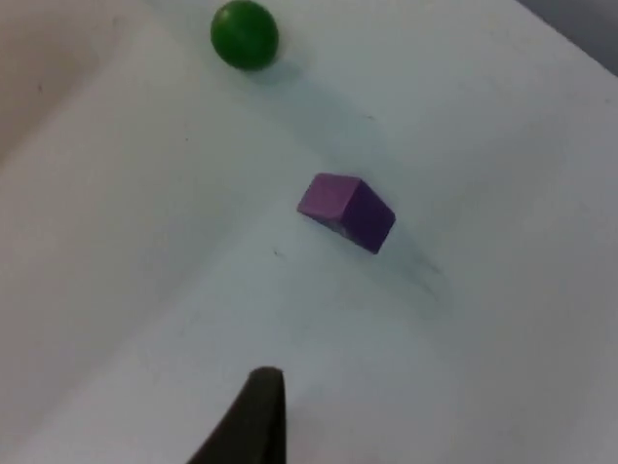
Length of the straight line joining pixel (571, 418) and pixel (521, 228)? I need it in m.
0.121m

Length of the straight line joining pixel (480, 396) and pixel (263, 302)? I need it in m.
0.143m

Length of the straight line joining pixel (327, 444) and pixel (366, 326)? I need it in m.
0.074m

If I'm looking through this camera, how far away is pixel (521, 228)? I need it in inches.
15.4in

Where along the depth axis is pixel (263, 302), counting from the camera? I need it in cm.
36.9cm

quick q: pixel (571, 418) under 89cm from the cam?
yes

